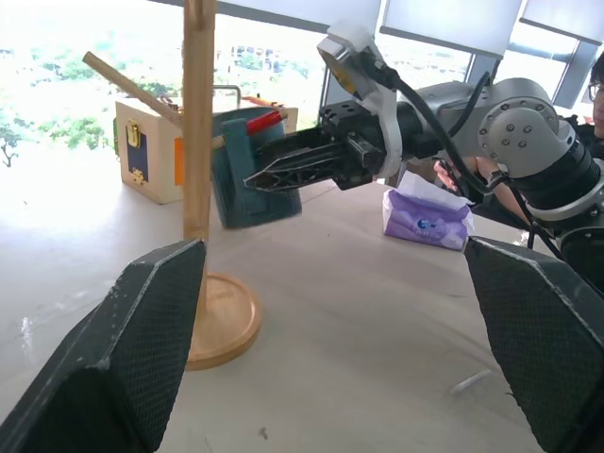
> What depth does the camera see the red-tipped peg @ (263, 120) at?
About 27.7 cm
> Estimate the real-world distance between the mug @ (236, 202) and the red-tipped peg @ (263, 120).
About 6.7 cm
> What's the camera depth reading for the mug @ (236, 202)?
About 29.4 cm
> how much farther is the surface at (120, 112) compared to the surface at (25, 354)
About 24.9 cm
